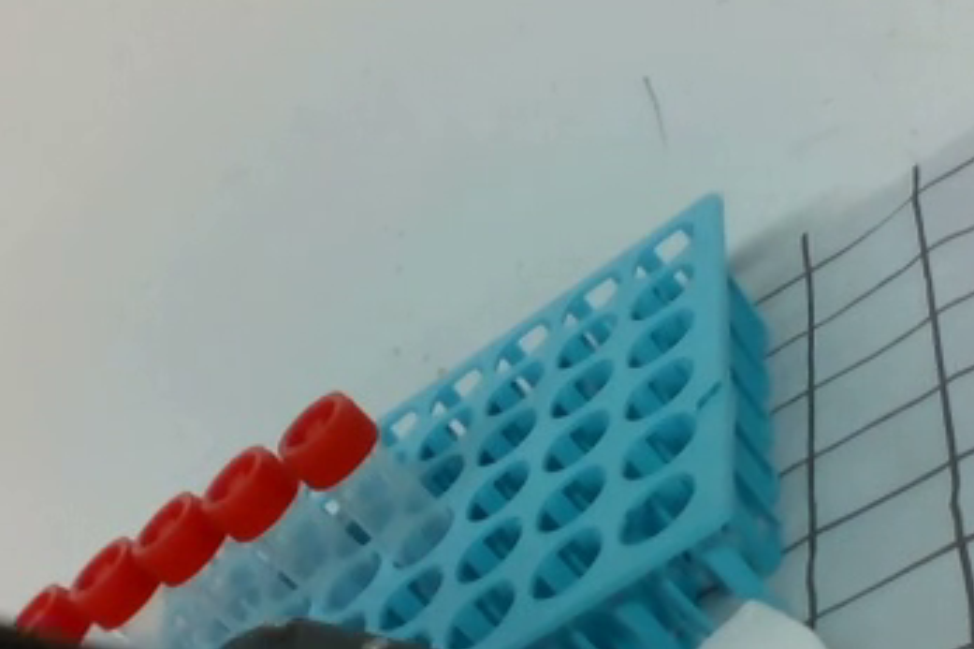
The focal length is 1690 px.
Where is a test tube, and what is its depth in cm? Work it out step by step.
Location: (335, 453)
Edge pixels: (301, 415), (432, 546)
Size in the image = √((432 - 301)² + (546 - 415)²) = 185 px
Physical size ≈ 5.3 cm
Distance from the camera = focal length · physical size / size in the image = 1690 · 5.3 / 185 = 48.4 cm
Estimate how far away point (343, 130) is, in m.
0.566
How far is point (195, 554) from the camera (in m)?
0.494
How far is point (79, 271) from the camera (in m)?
0.612
